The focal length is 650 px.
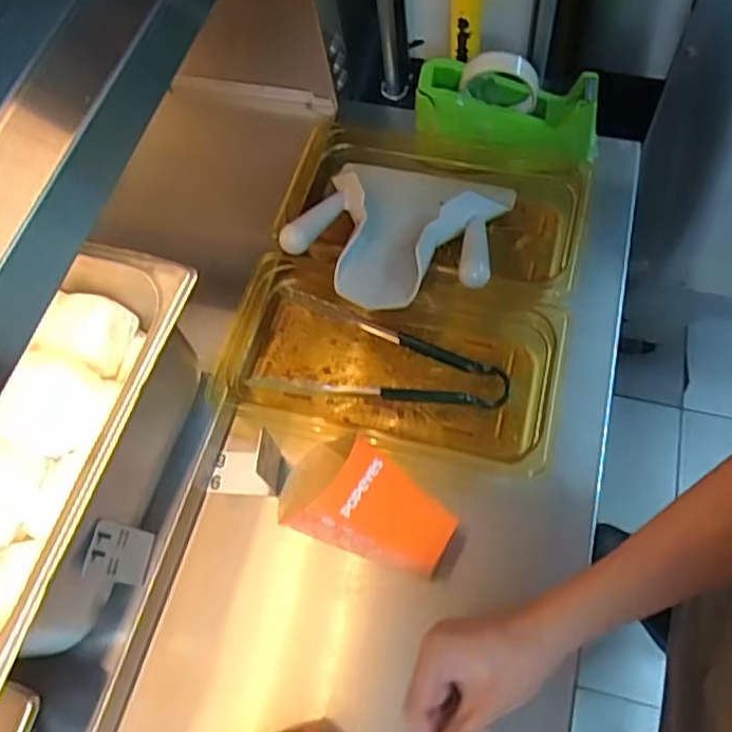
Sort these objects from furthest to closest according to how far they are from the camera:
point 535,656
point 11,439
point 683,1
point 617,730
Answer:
point 617,730
point 683,1
point 11,439
point 535,656

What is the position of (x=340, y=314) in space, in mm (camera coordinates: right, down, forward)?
(-25, -53, 658)

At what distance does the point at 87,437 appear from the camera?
0.555 m

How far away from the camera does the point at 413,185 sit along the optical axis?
0.726m

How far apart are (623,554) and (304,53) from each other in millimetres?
615

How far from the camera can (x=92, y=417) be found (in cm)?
55.5

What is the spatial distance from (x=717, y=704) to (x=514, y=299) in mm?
365

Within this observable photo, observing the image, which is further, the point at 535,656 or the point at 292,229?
the point at 292,229

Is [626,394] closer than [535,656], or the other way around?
[535,656]

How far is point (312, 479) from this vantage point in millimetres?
629

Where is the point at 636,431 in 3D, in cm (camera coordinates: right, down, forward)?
(62.5, 15.0, 149.7)

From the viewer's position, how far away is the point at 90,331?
0.573m

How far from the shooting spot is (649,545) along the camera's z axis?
43.7cm

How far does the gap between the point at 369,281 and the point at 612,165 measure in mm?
369

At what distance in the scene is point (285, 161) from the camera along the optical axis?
91.6 centimetres

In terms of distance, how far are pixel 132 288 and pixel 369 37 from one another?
1.335 ft

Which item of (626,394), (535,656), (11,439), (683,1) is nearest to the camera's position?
(535,656)

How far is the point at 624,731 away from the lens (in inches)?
46.23

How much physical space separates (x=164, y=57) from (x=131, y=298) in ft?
1.172

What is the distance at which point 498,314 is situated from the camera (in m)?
0.640

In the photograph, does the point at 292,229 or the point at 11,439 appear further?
the point at 292,229

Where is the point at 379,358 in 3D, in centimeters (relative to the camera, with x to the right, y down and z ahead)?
(1.4, -0.9, 66.0)

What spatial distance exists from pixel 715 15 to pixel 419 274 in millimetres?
467
